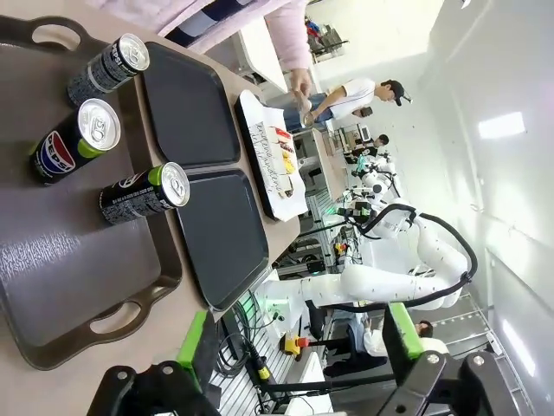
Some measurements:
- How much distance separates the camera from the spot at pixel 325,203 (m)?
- around 2.958 m
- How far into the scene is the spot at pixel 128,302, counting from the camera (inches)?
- around 14.4 in
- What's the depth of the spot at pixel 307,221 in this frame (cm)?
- around 301.8 cm
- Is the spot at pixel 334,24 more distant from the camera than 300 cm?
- yep
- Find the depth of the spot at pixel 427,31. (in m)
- around 3.536 m
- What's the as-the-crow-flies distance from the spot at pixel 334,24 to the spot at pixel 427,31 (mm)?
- around 1362 mm
